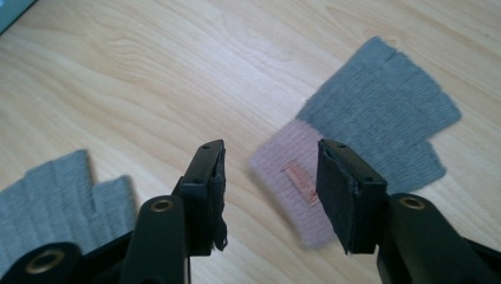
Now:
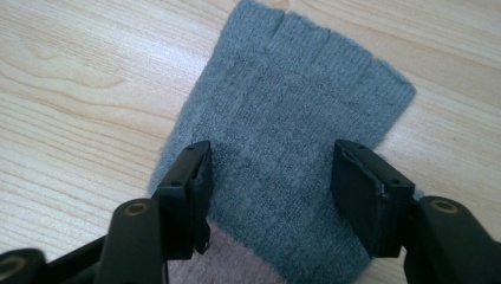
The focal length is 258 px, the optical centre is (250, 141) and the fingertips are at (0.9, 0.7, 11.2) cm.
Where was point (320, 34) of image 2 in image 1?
[414, 69]
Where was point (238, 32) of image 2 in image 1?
[367, 54]
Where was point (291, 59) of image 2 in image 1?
[393, 76]
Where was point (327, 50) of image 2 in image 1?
[416, 78]
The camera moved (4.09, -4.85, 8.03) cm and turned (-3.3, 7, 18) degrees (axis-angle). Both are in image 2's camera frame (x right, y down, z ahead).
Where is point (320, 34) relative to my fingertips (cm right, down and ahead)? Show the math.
In image 1: (414, 69)
Lens distortion: small, but the shift is too small to rely on once the turn is undone
Depth by eye ≈ 10.5 cm
Right of the camera = (x − centre x) × depth ÷ focal length = (320 − 250) × 10.5 ÷ 258 = 2.8 cm
Down from the camera = (y − centre y) × depth ÷ focal length = (34 − 141) × 10.5 ÷ 258 = -4.4 cm
Offset = (right, down, depth) − fingertips = (2.8, -4.4, 10.5) − (0.9, 0.7, 11.2) = (1.9, -5.1, -0.7) cm
Would closing now pinch that exact spot? no
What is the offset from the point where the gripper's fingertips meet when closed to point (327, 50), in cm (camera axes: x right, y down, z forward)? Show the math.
In image 1: (416, 78)
Lens distortion: small, but the shift is too small to rely on once the turn is undone
Depth by eye ≈ 10.2 cm
Right of the camera = (x − centre x) × depth ÷ focal length = (327 − 250) × 10.2 ÷ 258 = 3.0 cm
Down from the camera = (y − centre y) × depth ÷ focal length = (50 − 141) × 10.2 ÷ 258 = -3.6 cm
Offset = (right, down, depth) − fingertips = (3.0, -3.6, 10.2) − (0.9, 0.7, 11.2) = (2.1, -4.3, -1.0) cm
Would closing now pinch that exact spot? no
